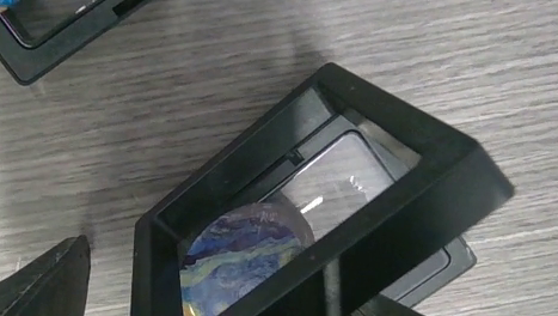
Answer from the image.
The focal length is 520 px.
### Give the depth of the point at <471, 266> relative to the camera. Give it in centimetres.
The point at <471, 266> sits about 17.6 cm away.

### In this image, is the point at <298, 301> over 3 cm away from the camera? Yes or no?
yes

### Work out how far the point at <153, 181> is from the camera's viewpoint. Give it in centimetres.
The depth is 14.4 cm.

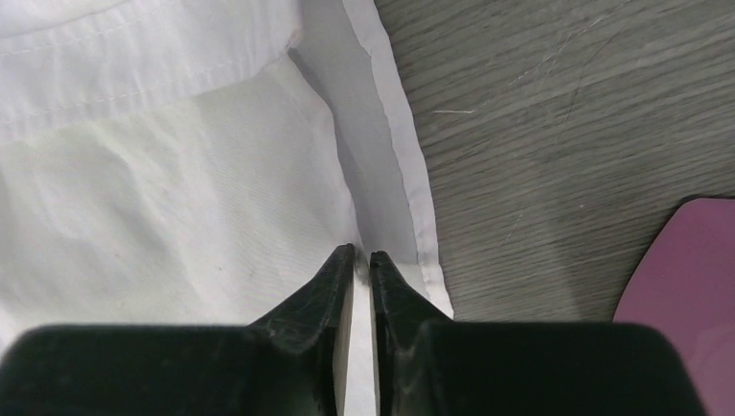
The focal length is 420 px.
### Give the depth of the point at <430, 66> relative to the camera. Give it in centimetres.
The point at <430, 66> sits about 12.0 cm away.

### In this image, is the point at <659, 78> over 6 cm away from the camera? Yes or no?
yes

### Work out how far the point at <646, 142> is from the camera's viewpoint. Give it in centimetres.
The depth is 12.5 cm.

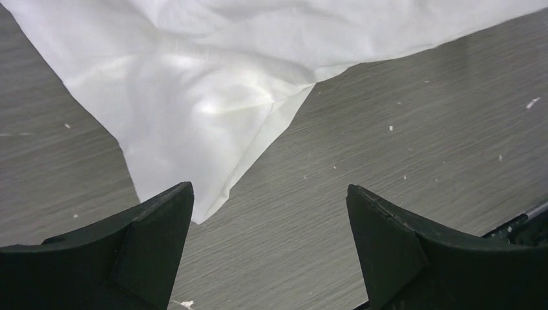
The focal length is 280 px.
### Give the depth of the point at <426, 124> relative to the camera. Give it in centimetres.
The point at <426, 124> sits about 32.7 cm away.

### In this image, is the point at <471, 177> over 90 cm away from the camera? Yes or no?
no

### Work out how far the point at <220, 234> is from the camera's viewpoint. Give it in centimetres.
The depth is 26.5 cm.

